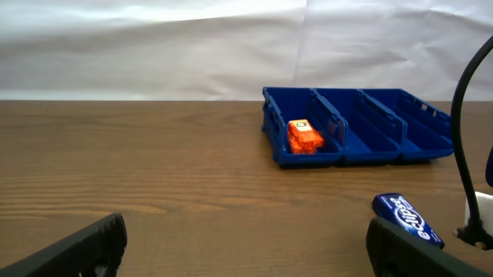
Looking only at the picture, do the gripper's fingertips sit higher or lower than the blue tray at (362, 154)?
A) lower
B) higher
A
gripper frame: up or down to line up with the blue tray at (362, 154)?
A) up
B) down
B
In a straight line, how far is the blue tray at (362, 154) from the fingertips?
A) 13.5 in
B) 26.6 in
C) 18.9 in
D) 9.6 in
A
